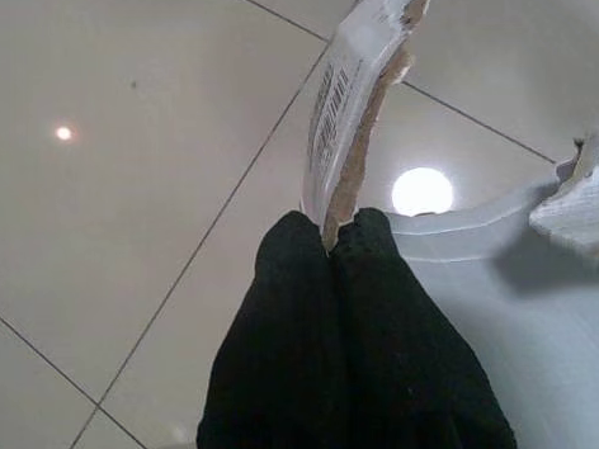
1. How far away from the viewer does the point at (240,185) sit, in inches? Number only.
25.2
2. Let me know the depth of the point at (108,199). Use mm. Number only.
677
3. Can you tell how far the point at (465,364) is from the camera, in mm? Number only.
65
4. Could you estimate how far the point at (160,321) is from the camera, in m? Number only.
0.650
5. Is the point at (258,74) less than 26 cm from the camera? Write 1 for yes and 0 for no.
0
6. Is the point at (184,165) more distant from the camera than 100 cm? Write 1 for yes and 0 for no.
0
